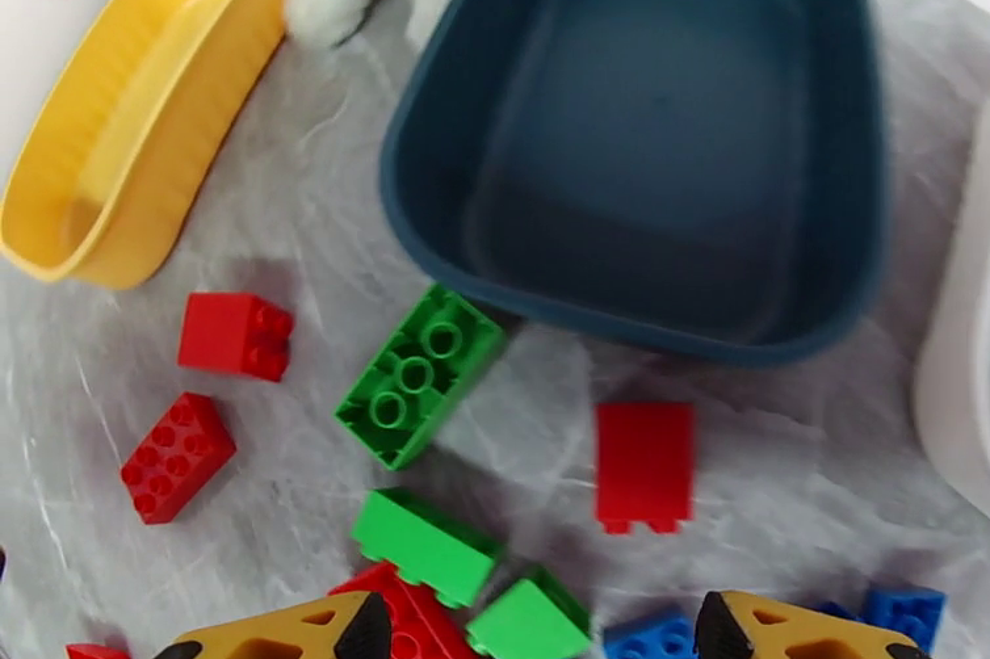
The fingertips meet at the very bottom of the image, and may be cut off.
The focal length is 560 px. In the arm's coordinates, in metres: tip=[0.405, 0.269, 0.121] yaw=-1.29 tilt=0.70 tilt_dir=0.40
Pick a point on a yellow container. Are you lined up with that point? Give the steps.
Yellow container: pixel (139, 110)
Going straight down, the gripper lands at: (574, 542)
Error right in the image ~ -0.282 m
Error up in the image ~ 0.242 m
Image right, in the arm's axes = (cos(yaw), sin(yaw)) = (cos(-1.29), sin(-1.29)) = (0.277, -0.961)
Image up, in the arm's axes = (-sin(yaw), cos(yaw)) = (0.961, 0.277)
Move = error right * image right + error up * image up = -0.282 * (0.277, -0.961) + 0.242 * (0.961, 0.277) = (0.154, 0.338) m
Target = tip + move = (0.405, 0.269) + (0.154, 0.338) = (0.559, 0.607) m
Distance to move = sqrt(0.154**2 + 0.338**2) = 0.371 m
Lined up (within 0.02 m)? 0.371 >= 0.02, so no
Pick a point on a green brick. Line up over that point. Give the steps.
Green brick: pixel (435, 552)
Going straight down, the gripper lands at: (574, 542)
Error right in the image ~ -0.045 m
Error up in the image ~ -0.001 m
Image right, in the arm's axes = (cos(yaw), sin(yaw)) = (cos(-1.29), sin(-1.29)) = (0.277, -0.961)
Image up, in the arm's axes = (-sin(yaw), cos(yaw)) = (0.961, 0.277)
Move = error right * image right + error up * image up = -0.045 * (0.277, -0.961) + (-0.001) * (0.961, 0.277) = (-0.013, 0.043) m
Target = tip + move = (0.405, 0.269) + (-0.013, 0.043) = (0.392, 0.312) m
Distance to move = sqrt((-0.013)**2 + 0.043**2) = 0.045 m
Already lined up (within 0.02 m)? 0.045 >= 0.02, so no
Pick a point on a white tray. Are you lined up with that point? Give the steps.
White tray: pixel (972, 387)
Going straight down, the gripper lands at: (574, 542)
Error right in the image ~ 0.132 m
Error up in the image ~ 0.043 m
Image right, in the arm's axes = (cos(yaw), sin(yaw)) = (cos(-1.29), sin(-1.29)) = (0.277, -0.961)
Image up, in the arm's axes = (-sin(yaw), cos(yaw)) = (0.961, 0.277)
Move = error right * image right + error up * image up = 0.132 * (0.277, -0.961) + 0.043 * (0.961, 0.277) = (0.078, -0.115) m
Target = tip + move = (0.405, 0.269) + (0.078, -0.115) = (0.483, 0.154) m
Distance to move = sqrt(0.078**2 + (-0.115)**2) = 0.139 m
Lined up (within 0.02 m)? 0.139 >= 0.02, so no
